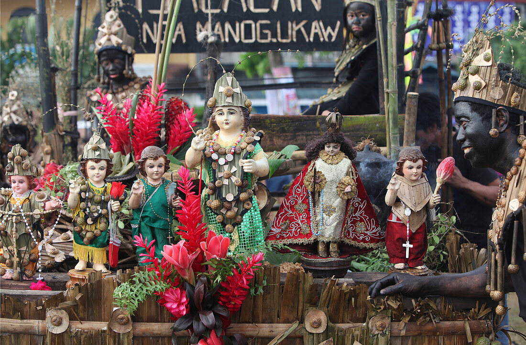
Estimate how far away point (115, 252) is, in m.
3.025
